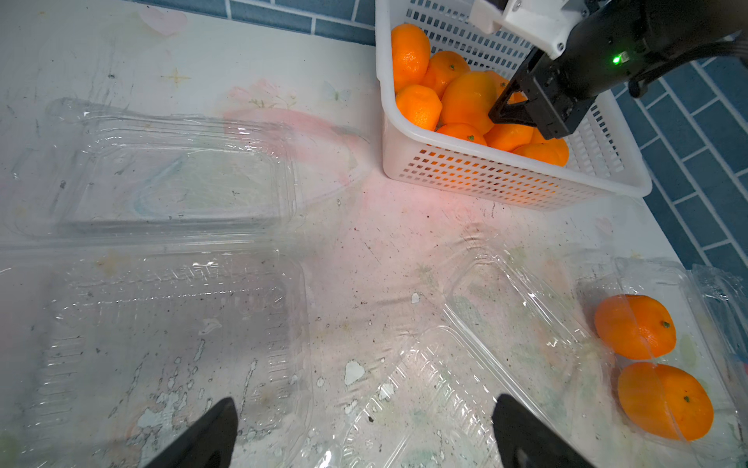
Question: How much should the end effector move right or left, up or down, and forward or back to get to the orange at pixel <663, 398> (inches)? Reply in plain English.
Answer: Shift 12.5 in right, 6.6 in down and 4.7 in forward.

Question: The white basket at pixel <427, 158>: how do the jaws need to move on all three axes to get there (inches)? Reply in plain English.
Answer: Estimate: 2.7 in right, 1.6 in up and 9.4 in forward.

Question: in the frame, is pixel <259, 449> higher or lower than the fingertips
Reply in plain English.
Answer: In the frame, pixel <259, 449> appears lower than the fingertips.

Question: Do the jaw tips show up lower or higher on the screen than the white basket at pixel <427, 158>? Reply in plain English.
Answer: The jaw tips are lower in the picture.

